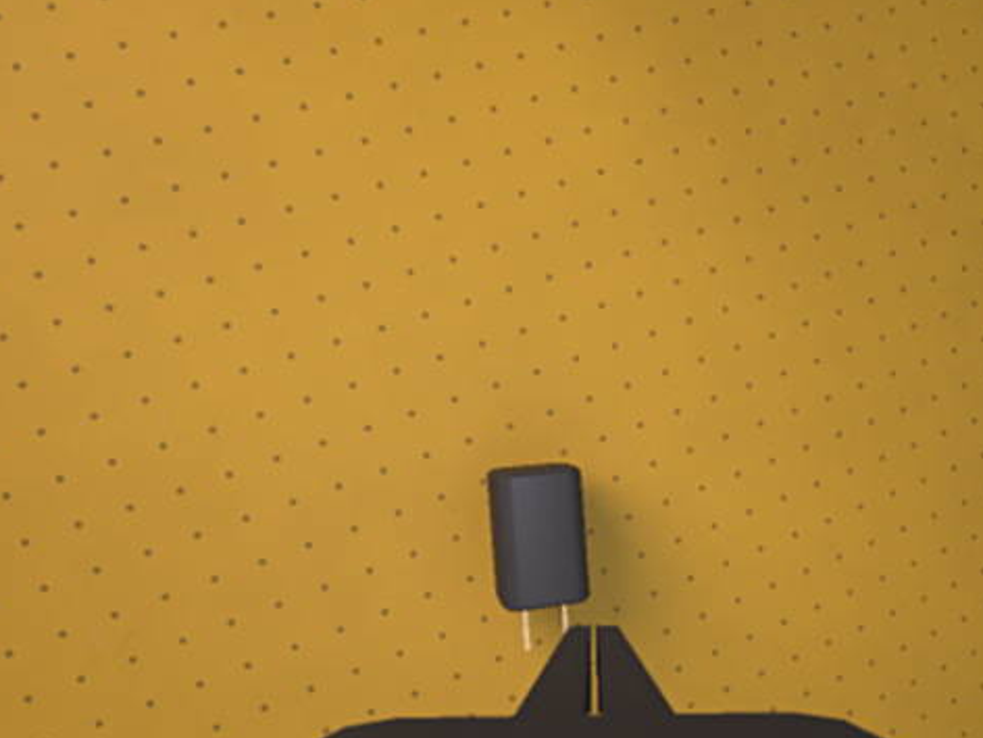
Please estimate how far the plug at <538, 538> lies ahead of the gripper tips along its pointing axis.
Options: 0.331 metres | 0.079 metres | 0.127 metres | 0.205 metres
0.079 metres
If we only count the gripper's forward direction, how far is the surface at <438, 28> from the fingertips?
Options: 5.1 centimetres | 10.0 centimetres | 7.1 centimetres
10.0 centimetres
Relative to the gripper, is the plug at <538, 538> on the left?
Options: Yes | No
Yes
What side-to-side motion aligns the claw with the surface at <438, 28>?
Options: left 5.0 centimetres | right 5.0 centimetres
left 5.0 centimetres
